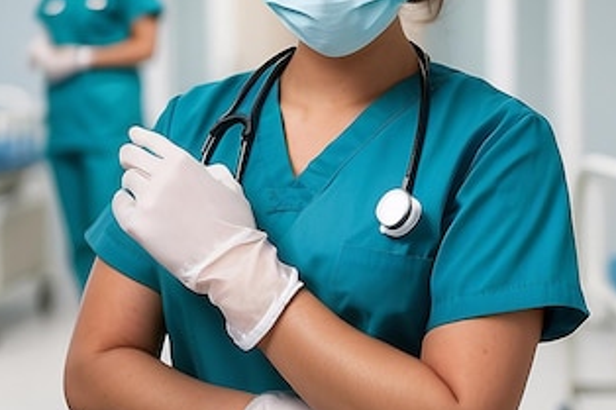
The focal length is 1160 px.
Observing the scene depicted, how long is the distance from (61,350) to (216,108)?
287 centimetres

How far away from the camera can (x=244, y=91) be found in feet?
3.37

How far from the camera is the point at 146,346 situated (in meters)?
0.98

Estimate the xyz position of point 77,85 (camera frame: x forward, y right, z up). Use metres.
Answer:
(3.21, -0.65, 0.33)

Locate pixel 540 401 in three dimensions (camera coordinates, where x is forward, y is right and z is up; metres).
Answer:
(3.24, 0.63, -0.53)

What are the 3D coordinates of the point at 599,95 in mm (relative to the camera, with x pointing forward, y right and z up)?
(3941, 984, 373)

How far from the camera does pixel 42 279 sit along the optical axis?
435cm

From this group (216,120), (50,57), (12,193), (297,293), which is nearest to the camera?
(297,293)

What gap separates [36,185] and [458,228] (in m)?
3.92

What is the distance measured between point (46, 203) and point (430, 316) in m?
3.72

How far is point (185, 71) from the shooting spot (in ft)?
21.1

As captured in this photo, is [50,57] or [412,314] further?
[50,57]

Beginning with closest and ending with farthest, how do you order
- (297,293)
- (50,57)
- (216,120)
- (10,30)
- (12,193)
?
(297,293) → (216,120) → (50,57) → (12,193) → (10,30)

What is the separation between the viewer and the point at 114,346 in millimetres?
961

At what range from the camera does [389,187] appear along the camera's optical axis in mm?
929

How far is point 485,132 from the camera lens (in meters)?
0.93

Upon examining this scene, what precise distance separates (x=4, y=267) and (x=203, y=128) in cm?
313

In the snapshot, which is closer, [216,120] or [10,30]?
[216,120]

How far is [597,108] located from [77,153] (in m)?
1.79

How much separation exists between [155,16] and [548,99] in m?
2.16

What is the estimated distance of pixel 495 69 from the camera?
5026mm

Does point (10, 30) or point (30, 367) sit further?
point (10, 30)

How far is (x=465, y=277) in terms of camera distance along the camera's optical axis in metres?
0.87
